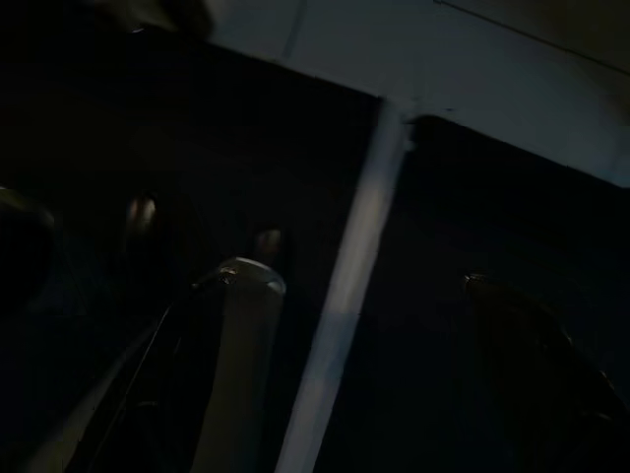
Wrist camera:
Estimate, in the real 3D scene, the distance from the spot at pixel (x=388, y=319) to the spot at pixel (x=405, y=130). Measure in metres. They're about 0.305 metres apart.
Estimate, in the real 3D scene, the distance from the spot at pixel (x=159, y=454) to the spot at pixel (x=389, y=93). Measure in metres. They're about 0.641 metres apart.
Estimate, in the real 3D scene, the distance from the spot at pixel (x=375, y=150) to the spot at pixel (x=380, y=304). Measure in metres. They're about 0.247 metres apart.
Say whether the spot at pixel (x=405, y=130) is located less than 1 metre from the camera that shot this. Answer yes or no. yes
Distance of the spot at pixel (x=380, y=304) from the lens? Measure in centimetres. It's about 63.1 centimetres away.
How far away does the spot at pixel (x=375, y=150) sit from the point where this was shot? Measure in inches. It's about 25.0 inches away.
